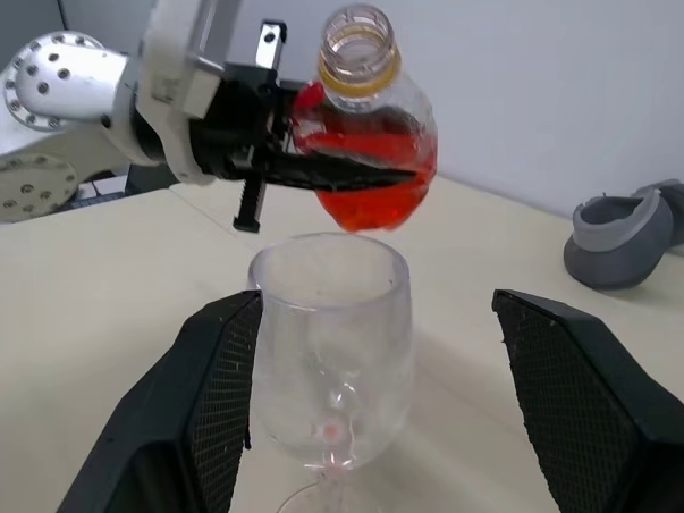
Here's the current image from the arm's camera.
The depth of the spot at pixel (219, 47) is 17.7 centimeters.
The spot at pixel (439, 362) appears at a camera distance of 35.3 centimeters.
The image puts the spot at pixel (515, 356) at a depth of 9.5 centimeters.
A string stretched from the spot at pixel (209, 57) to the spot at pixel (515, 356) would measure 15.5 centimeters.
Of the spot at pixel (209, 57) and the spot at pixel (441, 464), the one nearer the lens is the spot at pixel (209, 57).
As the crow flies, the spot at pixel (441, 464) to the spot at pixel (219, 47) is 26.1 centimeters.
